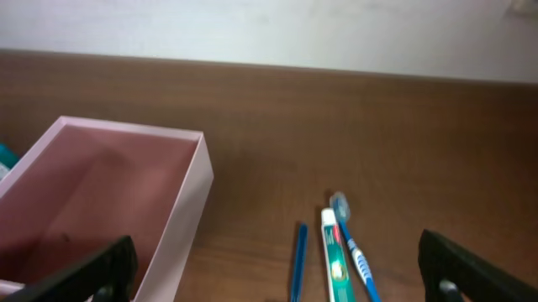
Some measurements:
In the left-right direction, how far is the toothbrush located at (339,202) from the fingers (cm)? Leave out the unit. Count left as positive.
Answer: -9.2
Is the toothbrush located at (339,202) beyond where the jaws end up after a 30 cm advance along their pointing direction? Answer yes or no.
Answer: no
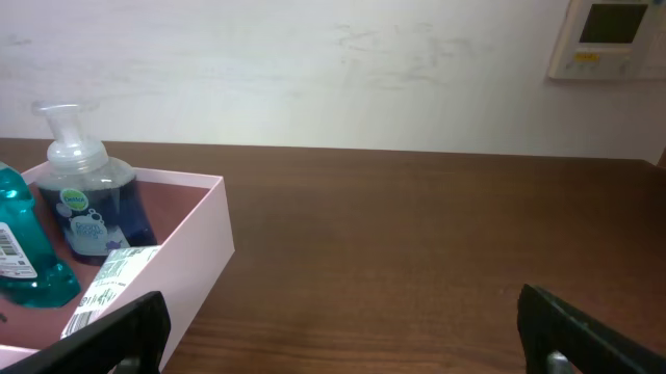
In the left-right direction, how far is the teal bottle from the fingers (cm)? Leave out the unit. Use signs: + is left.
Answer: 24.6
Is the teal bottle beyond where the jaws end up after a 6 cm advance along their pointing direction? Answer yes or no.
Answer: yes
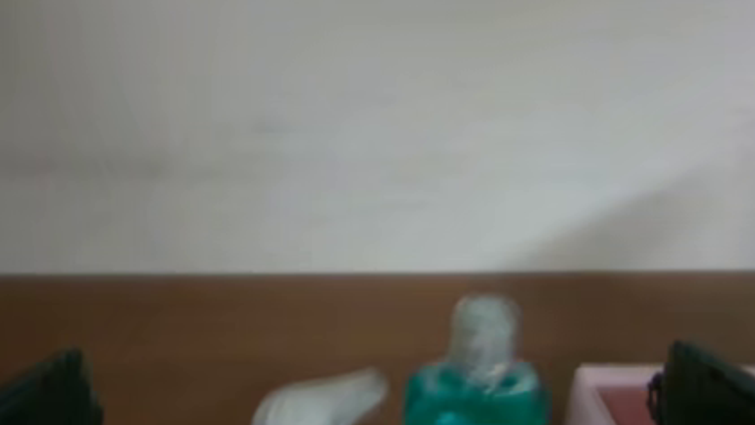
In the left-right direction, how far is the soap bottle from the fingers (cm)? Leave out the unit. Positive means left.
Answer: -4.9
Is the soap bottle beyond where the jaws end up after a 7 cm advance along their pointing direction? Answer yes or no.
Answer: yes
